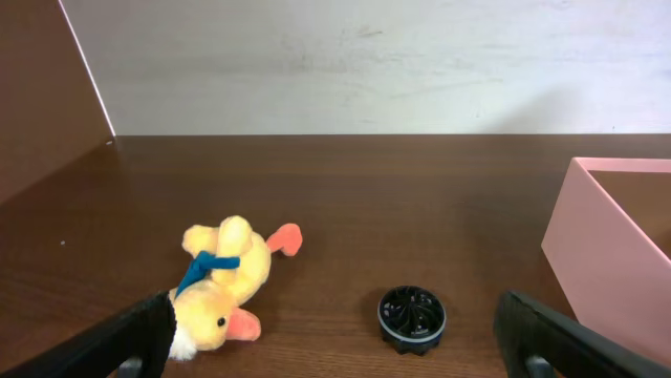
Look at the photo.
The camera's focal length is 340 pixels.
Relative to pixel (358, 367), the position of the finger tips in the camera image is higher.
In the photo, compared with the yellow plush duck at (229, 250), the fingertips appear lower.
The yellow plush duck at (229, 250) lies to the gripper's left.
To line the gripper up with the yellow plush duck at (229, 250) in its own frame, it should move 3 inches to the left and 4 inches down.
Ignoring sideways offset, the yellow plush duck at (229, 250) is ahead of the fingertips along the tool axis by 6 inches.
